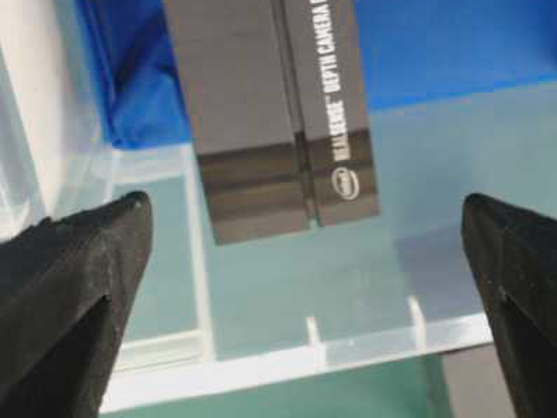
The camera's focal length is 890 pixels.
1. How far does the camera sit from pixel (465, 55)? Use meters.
0.372
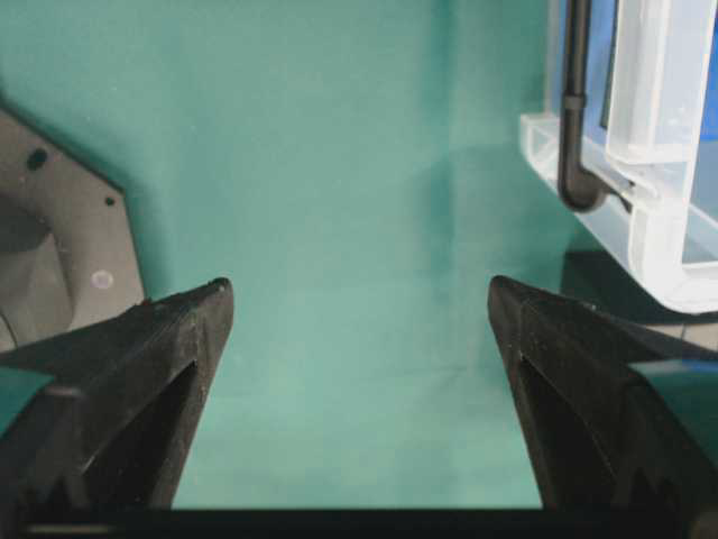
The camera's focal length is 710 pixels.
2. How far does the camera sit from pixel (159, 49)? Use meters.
0.354
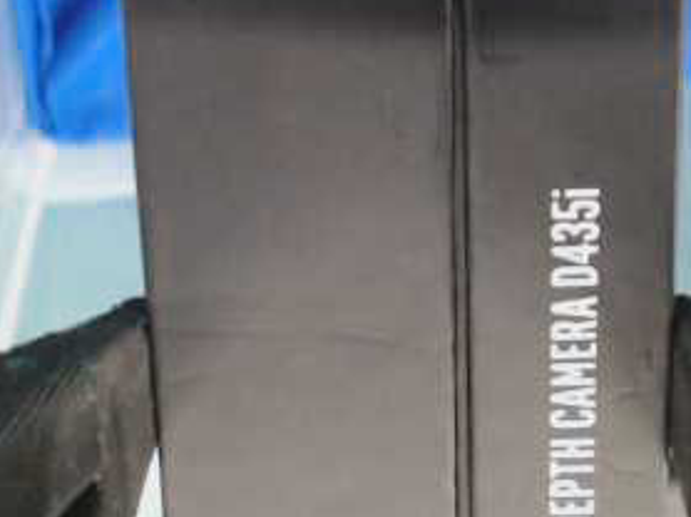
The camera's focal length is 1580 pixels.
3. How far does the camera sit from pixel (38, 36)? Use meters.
0.375
